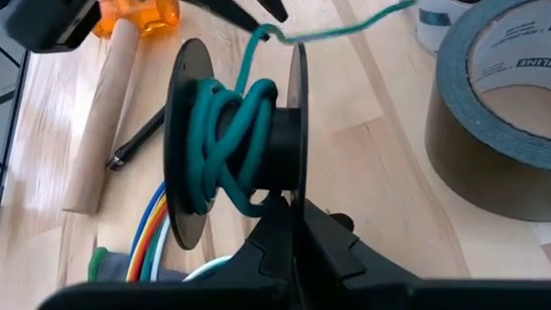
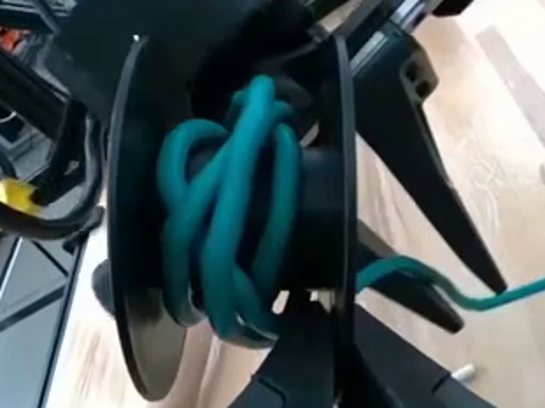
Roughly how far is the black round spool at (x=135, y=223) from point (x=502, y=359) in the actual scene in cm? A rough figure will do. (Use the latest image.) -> 20 cm
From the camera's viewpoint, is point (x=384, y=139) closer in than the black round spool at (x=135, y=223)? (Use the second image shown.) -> no
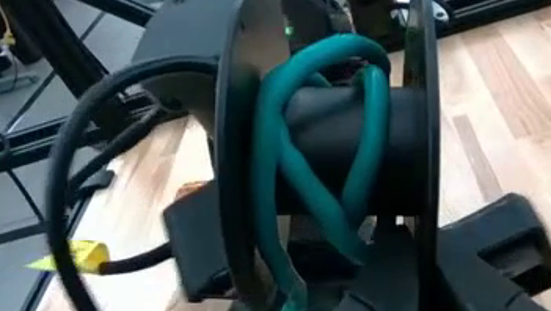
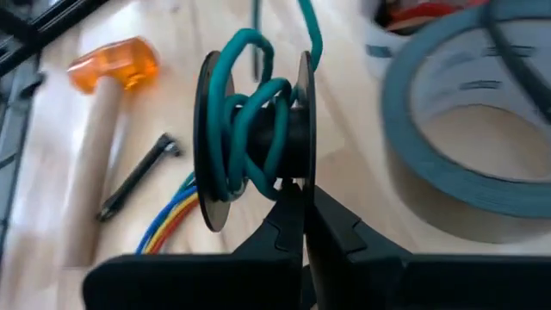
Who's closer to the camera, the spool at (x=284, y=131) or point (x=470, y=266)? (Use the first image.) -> the spool at (x=284, y=131)
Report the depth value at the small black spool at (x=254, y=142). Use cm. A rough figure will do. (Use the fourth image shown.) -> 11 cm
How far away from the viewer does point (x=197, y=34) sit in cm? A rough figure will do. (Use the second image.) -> 15 cm
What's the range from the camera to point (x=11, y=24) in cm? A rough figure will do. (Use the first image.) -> 14 cm
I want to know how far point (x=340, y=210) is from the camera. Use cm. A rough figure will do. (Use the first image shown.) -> 22 cm
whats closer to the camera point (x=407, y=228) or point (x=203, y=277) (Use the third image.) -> point (x=407, y=228)
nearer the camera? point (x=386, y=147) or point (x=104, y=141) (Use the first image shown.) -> point (x=386, y=147)
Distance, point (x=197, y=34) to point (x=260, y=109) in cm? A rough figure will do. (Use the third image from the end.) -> 5 cm
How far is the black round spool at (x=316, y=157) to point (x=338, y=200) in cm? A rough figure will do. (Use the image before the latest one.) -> 1 cm
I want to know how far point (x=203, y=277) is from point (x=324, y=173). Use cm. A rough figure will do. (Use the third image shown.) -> 7 cm
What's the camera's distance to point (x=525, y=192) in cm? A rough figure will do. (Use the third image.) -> 36 cm
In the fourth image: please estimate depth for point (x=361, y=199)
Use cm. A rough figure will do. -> 19 cm
